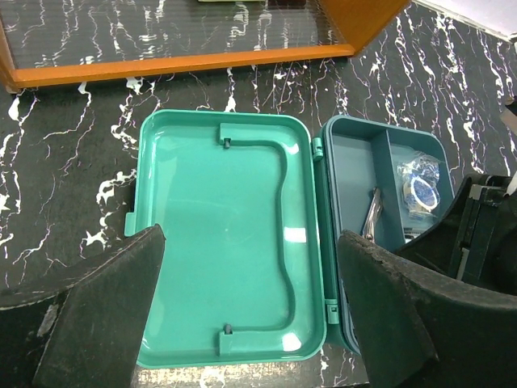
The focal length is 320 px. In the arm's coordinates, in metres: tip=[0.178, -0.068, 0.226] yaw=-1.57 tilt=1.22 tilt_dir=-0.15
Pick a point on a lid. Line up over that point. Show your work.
Lid: pixel (224, 182)
Going straight down, the gripper lands at: (191, 265)
Error right in the image ≈ 0.026 m
Error up in the image ≈ 0.078 m
Image right, in the arm's axes = (cos(yaw), sin(yaw)) = (cos(-1.57), sin(-1.57)) = (0.001, -1.000)
Image up, in the arm's axes = (-sin(yaw), cos(yaw)) = (1.000, 0.001)
Move = error right × image right + error up × image up = 0.026 × (0.001, -1.000) + 0.078 × (1.000, 0.001) = (0.078, -0.026) m
Goal = tip + move = (0.178, -0.068) + (0.078, -0.026) = (0.256, -0.094) m
Length of the move = √(0.078² + (-0.026)²) = 0.082 m
Lined up before the move (within 0.02 m)? 0.082 ≥ 0.02, so no
